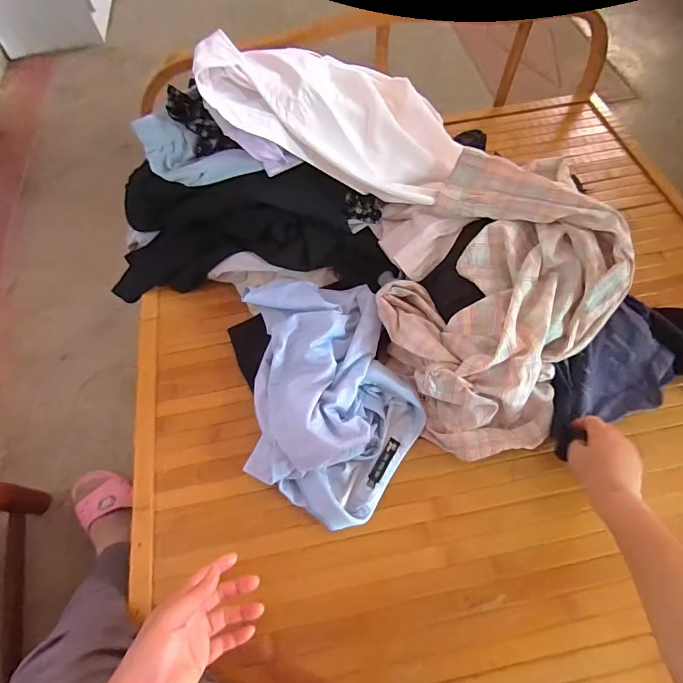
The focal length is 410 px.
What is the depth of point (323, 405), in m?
0.517
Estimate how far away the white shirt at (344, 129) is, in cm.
57.5
